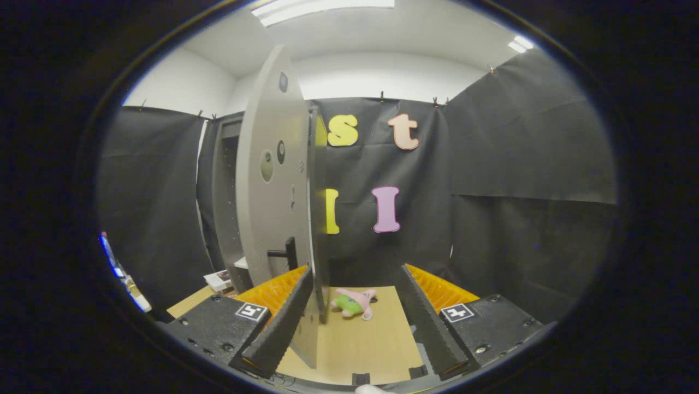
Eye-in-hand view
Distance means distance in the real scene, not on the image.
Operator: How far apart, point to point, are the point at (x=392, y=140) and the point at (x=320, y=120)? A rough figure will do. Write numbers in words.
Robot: sixty-three centimetres
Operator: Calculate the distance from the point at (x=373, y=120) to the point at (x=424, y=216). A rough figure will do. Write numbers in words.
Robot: eighty-two centimetres
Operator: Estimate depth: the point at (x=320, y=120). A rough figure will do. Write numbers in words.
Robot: sixty centimetres
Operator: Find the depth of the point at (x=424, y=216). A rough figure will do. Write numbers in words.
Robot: one hundred eleven centimetres
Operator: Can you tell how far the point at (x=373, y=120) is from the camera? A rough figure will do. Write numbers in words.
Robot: one hundred ten centimetres
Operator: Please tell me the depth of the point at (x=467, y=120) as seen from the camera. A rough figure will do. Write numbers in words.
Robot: eighty-two centimetres
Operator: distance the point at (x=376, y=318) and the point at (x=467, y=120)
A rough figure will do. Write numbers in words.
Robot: one hundred thirty-six centimetres
